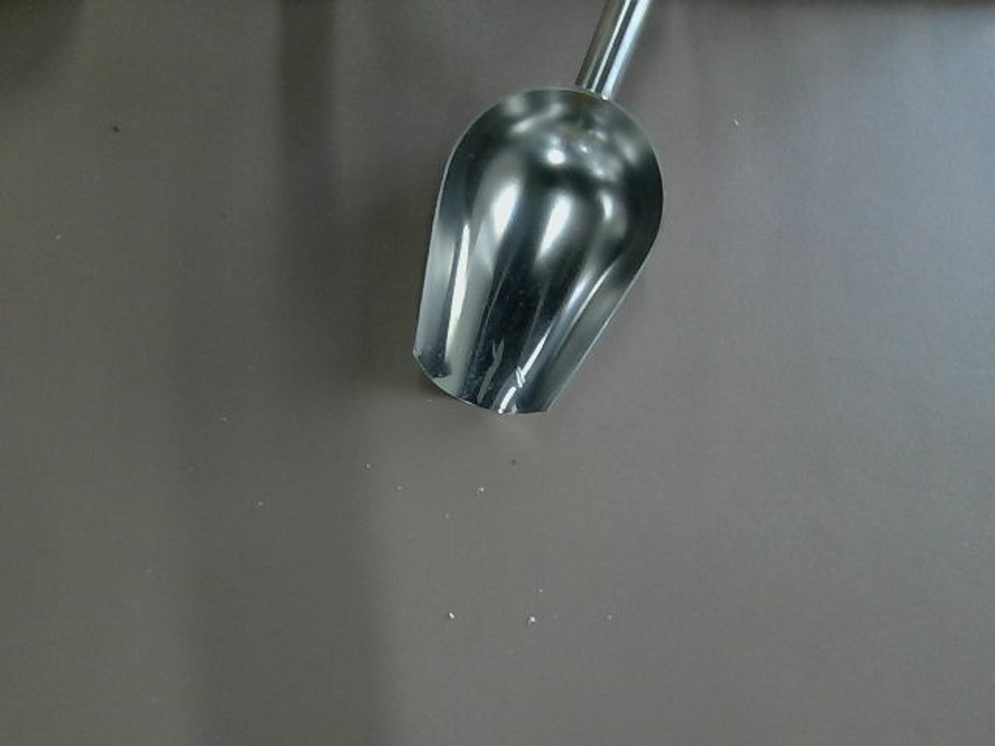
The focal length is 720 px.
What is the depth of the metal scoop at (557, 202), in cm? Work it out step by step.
Real size ≈ 9.7 cm
Endpoints: (442, 179), (660, 224)
Apparent size = √((660 − 442)² + (224 − 179)²) = 223 px
Depth = focal length × real size ÷ apparent size = 720 × 9.7 ÷ 223 = 31.3 cm
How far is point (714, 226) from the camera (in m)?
0.354
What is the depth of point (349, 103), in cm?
34.6
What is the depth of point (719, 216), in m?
0.354
